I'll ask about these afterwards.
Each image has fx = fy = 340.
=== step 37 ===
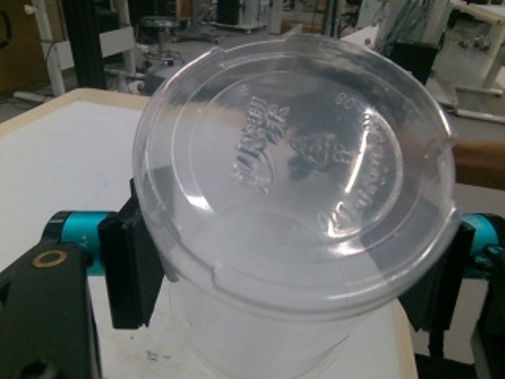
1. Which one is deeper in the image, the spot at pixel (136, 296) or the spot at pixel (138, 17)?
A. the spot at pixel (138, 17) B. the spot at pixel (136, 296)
A. the spot at pixel (138, 17)
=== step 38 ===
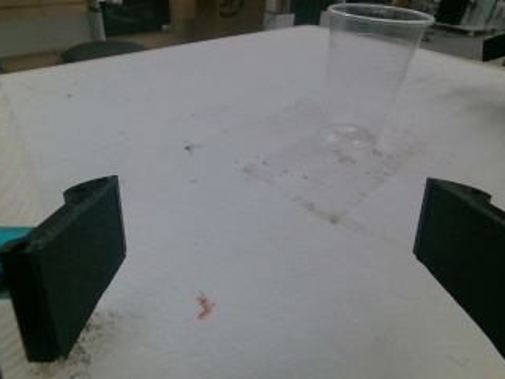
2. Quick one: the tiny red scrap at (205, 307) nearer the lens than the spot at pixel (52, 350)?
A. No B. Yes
A. No
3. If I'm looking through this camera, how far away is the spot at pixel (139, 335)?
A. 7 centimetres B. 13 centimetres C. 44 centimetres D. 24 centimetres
B. 13 centimetres
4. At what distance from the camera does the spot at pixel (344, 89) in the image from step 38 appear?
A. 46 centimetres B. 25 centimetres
B. 25 centimetres
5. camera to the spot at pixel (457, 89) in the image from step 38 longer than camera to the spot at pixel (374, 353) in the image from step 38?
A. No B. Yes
B. Yes
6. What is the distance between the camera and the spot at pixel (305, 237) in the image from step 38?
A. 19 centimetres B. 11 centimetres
A. 19 centimetres
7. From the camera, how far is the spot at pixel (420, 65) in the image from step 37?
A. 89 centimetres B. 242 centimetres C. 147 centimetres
B. 242 centimetres
